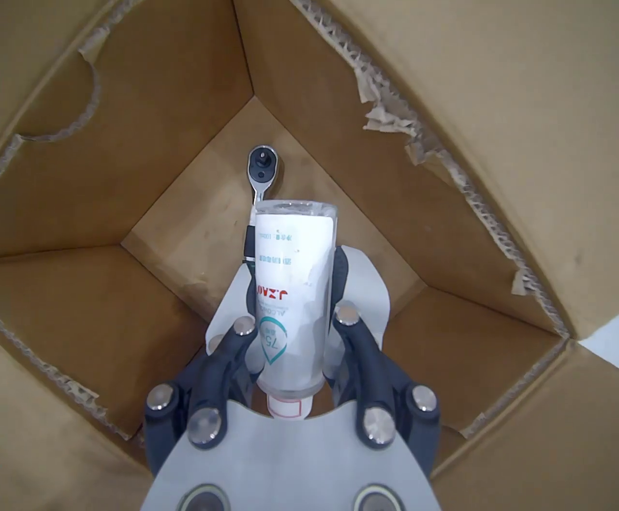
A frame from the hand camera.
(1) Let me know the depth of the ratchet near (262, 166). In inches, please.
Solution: 9.3
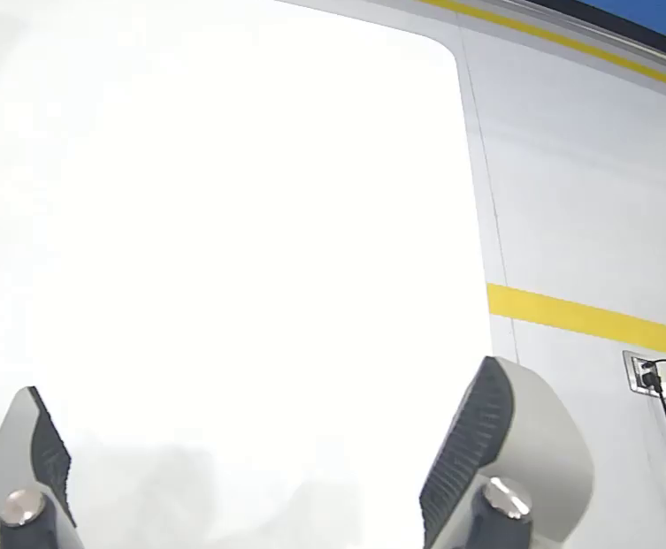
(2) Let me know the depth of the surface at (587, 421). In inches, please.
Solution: 46.3
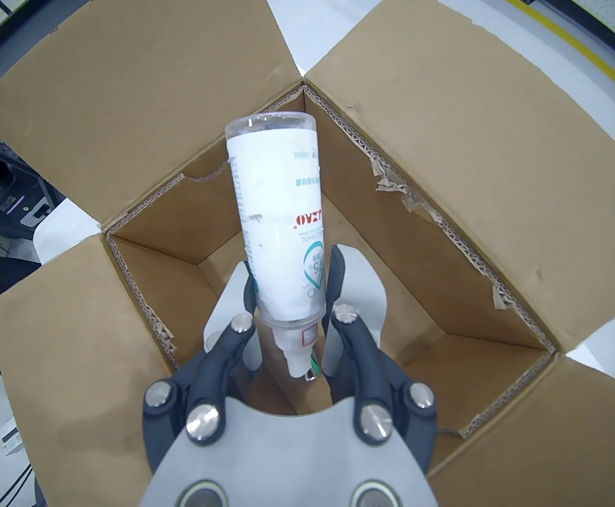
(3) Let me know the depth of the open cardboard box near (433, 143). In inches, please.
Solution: 6.9
